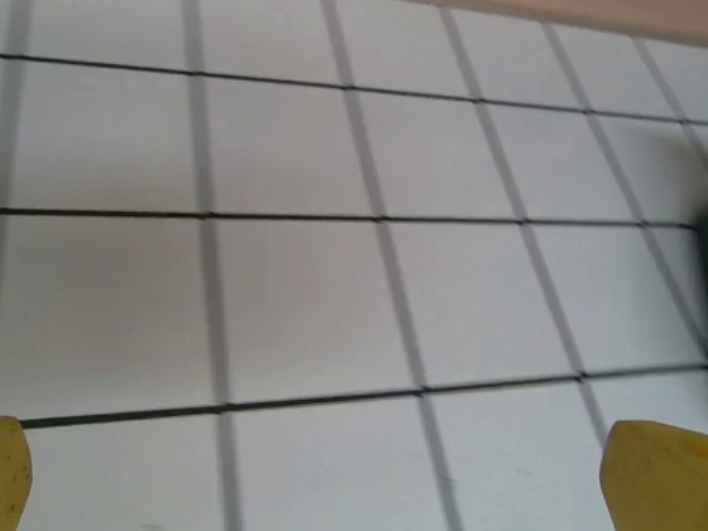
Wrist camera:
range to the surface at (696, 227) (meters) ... 0.440
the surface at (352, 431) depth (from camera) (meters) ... 0.279
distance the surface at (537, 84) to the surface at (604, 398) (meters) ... 0.242
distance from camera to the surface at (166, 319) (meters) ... 0.270
